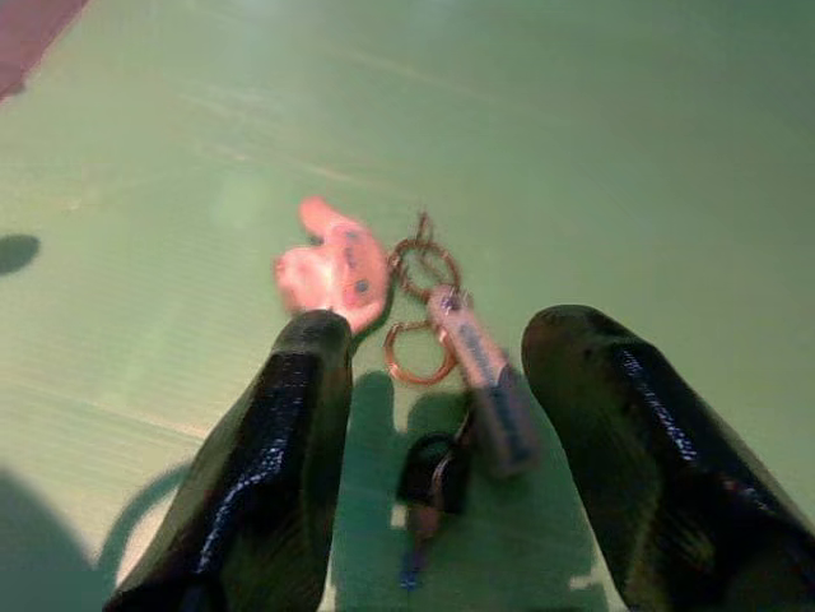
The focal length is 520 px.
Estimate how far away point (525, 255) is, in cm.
19.5
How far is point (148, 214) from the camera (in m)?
0.176
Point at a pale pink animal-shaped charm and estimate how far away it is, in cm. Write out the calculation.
Position in the image: (338, 274)
Edges: (292, 248), (386, 291)
Apparent size = sqrt((386 - 292)**2 + (291 - 248)**2) = 103 px
Actual size ~ 3.3 cm
Distance = focal length * actual size / apparent size = 520 * 3.3 / 103 = 16.7 cm
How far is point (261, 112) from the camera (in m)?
0.207
